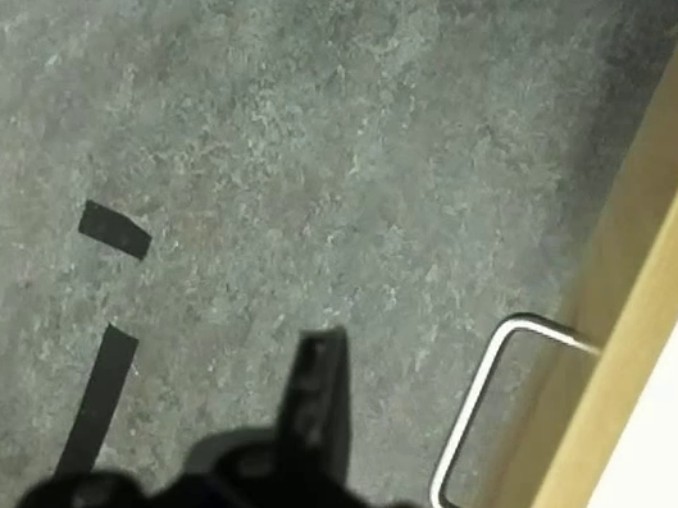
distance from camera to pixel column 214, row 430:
134 centimeters
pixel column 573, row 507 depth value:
34 centimeters
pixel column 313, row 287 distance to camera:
125 centimeters
